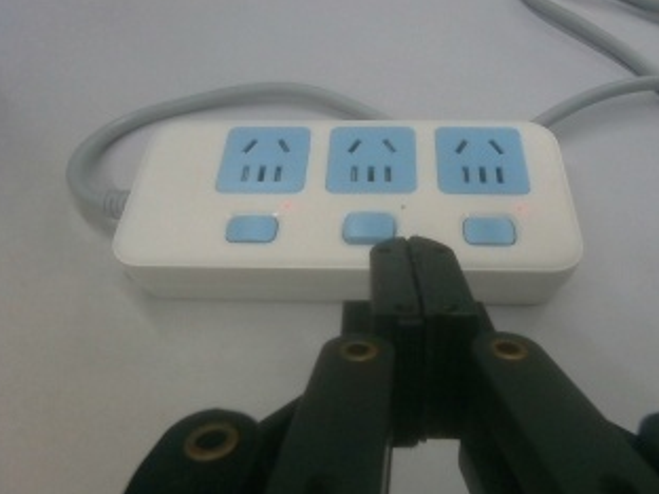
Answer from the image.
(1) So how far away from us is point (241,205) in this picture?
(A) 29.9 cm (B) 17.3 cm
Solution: (B)
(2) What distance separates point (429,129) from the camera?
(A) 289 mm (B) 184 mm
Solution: (B)
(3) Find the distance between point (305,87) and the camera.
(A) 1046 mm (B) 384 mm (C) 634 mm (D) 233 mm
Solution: (D)
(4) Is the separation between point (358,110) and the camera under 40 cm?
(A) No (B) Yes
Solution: (B)
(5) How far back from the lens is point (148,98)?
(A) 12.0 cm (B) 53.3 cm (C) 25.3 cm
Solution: (C)
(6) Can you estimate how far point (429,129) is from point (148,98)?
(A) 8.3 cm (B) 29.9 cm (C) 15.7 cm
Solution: (C)
